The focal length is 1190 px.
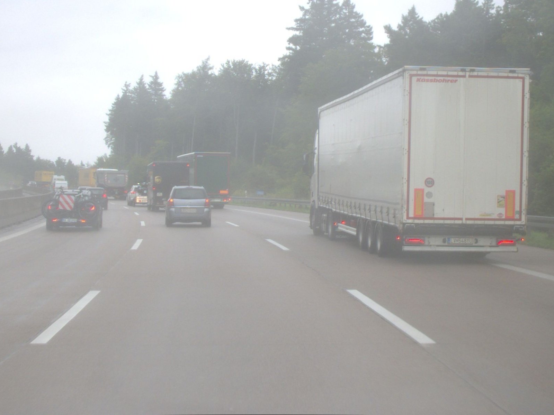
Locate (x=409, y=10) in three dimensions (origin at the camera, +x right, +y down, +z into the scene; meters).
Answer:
(2.53, -3.73, 22.70)

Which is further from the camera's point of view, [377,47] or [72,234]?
[72,234]

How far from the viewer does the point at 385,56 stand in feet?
75.0

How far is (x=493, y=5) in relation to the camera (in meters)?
22.8

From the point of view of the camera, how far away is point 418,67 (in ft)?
74.8

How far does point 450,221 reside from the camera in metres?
22.9

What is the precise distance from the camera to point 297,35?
2294 cm

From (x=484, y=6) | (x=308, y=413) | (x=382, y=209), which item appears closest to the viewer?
(x=308, y=413)

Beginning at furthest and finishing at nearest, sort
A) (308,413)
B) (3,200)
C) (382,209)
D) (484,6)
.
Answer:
(3,200) > (382,209) > (484,6) > (308,413)

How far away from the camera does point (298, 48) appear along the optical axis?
22.8 metres

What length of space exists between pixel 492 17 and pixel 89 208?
63.6 feet

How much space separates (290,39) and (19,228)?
1807 centimetres

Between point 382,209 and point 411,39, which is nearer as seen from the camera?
point 411,39

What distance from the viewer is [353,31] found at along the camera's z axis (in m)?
22.9

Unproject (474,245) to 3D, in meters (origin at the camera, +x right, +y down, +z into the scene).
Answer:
(3.85, 0.73, 23.27)

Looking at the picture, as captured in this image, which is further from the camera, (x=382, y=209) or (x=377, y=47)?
(x=382, y=209)

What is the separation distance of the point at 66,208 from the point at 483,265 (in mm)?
18873

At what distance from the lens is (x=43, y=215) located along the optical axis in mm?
38530

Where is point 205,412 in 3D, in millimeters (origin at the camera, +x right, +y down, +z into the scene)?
(-494, 1399, 8152)

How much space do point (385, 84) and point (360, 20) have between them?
1.32 meters

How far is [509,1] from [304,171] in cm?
507

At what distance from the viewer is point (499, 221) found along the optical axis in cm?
2295

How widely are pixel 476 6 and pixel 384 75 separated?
7.24 feet
